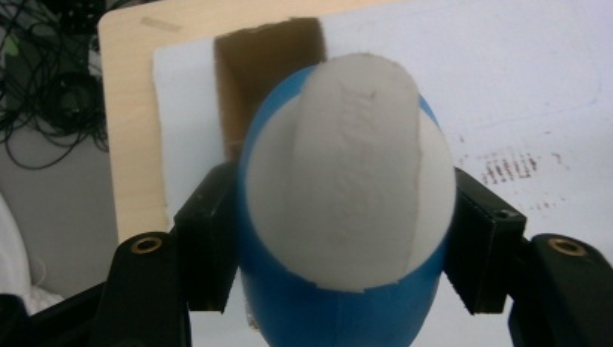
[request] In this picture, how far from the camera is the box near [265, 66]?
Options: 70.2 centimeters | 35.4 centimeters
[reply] 35.4 centimeters
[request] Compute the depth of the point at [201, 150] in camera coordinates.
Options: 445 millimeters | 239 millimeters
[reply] 445 millimeters
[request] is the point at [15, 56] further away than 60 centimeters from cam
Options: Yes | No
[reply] Yes
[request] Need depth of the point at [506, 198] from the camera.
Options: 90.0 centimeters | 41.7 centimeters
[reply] 41.7 centimeters
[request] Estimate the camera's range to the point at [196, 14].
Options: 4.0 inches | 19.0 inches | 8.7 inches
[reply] 19.0 inches
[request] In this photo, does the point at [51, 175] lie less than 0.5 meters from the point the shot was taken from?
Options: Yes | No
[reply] No
